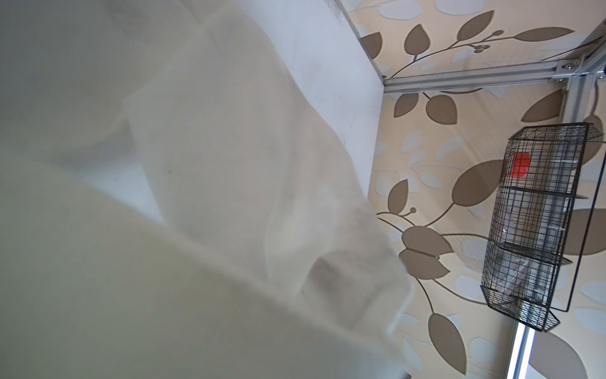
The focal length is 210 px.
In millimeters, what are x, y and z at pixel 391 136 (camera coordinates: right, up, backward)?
(290, 158, -687)

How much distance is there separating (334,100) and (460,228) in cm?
49.9

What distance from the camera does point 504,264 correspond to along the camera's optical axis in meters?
0.448

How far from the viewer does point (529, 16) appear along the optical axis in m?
0.366

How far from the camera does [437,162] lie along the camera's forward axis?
2.027 ft

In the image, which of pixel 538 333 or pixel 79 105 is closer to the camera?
pixel 79 105

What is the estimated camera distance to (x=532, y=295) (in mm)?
464

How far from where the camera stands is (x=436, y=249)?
2.027 ft

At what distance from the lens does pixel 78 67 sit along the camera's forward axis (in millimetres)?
126

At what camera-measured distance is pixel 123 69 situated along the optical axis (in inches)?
5.61

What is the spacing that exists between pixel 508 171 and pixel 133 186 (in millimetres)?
639

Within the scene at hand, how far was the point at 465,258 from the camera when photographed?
0.580m

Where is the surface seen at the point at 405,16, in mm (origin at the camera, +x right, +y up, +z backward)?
(195, 307, -401)

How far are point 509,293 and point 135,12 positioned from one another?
723mm

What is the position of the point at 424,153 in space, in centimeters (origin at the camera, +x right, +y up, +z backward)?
(36.7, 10.1, -63.6)

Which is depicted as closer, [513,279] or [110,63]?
[110,63]

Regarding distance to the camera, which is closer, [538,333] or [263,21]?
[263,21]

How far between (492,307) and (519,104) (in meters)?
0.458

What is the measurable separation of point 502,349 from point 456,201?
1.196ft

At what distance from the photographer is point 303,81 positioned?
12.01 inches

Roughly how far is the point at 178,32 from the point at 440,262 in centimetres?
73.9

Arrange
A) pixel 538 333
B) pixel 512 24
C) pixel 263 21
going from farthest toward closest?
pixel 538 333, pixel 512 24, pixel 263 21

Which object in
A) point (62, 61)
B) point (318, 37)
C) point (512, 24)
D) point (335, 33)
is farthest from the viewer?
point (512, 24)
